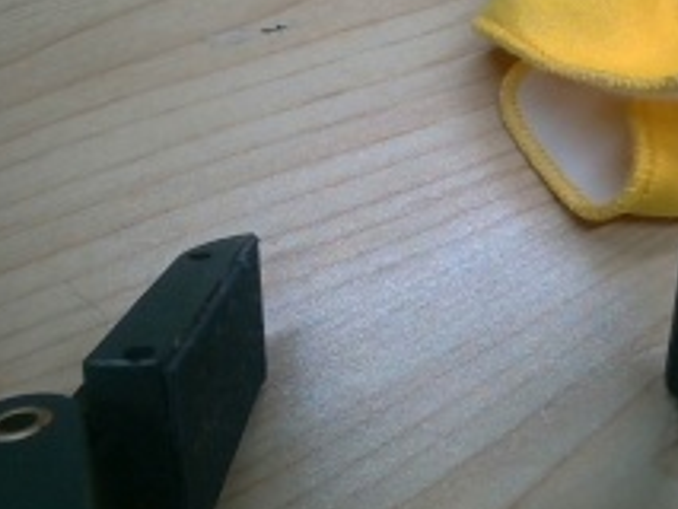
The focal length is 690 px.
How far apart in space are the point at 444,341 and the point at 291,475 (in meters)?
0.031

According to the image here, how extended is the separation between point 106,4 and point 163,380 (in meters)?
0.112

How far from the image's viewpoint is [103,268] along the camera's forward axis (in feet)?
0.391

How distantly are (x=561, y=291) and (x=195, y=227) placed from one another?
2.48 inches

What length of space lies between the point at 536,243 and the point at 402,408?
37 millimetres

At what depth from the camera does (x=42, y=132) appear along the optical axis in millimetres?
134

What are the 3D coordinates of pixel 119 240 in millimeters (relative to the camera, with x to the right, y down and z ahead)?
(-37, -2, 122)

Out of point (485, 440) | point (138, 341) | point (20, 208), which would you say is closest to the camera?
point (138, 341)

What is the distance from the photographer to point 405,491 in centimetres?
9.9

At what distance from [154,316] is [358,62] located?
0.083 m

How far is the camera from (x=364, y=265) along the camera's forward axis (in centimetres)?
11.6

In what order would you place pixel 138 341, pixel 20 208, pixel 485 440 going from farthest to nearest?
pixel 20 208 > pixel 485 440 > pixel 138 341

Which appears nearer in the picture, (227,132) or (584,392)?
(584,392)

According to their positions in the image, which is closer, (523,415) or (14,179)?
(523,415)

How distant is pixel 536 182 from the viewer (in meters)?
0.122

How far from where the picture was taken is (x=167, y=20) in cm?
14.7

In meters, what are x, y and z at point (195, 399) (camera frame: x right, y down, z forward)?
(-0.014, 0.014, 0.070)

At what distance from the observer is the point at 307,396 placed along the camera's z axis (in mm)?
106

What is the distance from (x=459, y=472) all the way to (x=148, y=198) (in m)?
0.071

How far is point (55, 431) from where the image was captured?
0.208 ft

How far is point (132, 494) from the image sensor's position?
6.9 cm

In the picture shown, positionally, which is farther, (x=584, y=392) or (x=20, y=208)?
(x=20, y=208)

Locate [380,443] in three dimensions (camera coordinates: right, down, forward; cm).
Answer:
(0.6, 2.8, 10.2)
